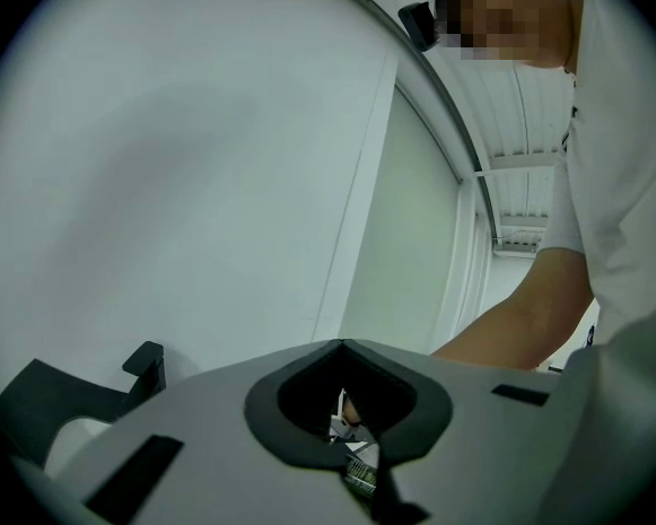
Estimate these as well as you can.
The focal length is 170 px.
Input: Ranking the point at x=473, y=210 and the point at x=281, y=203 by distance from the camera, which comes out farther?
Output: point at x=473, y=210
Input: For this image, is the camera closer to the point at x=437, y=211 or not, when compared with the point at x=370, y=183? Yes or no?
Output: No
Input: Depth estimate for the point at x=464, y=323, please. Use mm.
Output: 2054
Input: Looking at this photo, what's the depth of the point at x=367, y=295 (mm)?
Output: 835
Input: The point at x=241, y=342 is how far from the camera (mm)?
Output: 364
